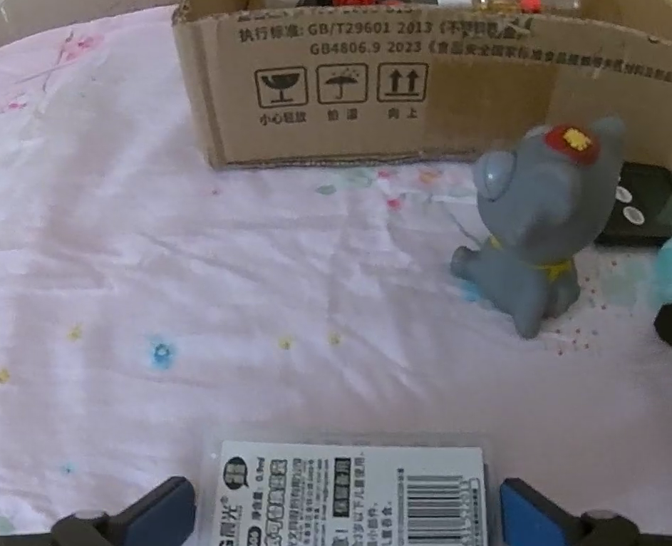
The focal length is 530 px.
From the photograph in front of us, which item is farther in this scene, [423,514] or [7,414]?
[7,414]

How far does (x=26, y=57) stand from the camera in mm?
343

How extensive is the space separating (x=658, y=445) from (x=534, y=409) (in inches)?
1.95

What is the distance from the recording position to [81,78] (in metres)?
0.31

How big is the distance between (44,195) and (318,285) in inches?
5.85

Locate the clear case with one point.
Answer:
[350, 529]

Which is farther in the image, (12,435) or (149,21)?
(149,21)

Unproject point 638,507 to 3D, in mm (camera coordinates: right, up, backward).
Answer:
(100, -73, -140)

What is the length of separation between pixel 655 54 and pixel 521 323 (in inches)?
5.45

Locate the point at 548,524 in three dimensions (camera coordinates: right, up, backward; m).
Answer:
(0.048, -0.054, -0.101)

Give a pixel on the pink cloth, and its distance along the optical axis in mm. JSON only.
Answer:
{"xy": [68, 280], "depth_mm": 200}

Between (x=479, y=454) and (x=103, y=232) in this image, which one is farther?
(x=103, y=232)

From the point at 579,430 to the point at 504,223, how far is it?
7.3 centimetres

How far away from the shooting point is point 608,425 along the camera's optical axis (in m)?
0.16

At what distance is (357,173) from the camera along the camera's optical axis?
0.776ft

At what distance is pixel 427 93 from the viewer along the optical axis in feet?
0.69

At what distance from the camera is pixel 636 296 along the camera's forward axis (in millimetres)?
195

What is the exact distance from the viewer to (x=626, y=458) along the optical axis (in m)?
0.15

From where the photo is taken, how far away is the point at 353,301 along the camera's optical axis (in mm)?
192
